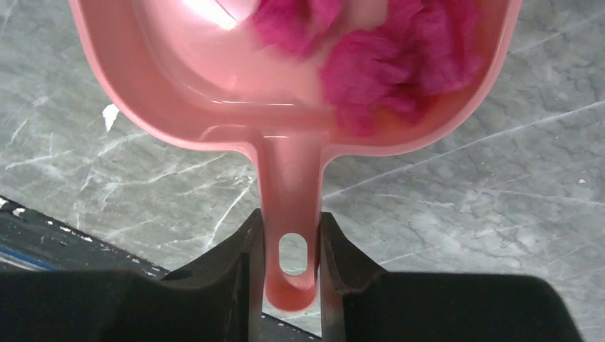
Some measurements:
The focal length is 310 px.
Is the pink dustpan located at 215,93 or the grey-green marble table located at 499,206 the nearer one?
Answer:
The pink dustpan.
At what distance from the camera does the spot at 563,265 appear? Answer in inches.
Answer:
8.4in.
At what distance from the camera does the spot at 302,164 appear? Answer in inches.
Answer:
4.9in.
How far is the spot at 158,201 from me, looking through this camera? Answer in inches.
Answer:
7.7in.
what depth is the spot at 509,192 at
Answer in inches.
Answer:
6.8in.
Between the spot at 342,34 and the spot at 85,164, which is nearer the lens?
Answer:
The spot at 342,34.
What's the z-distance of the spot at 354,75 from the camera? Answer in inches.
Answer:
4.8in.
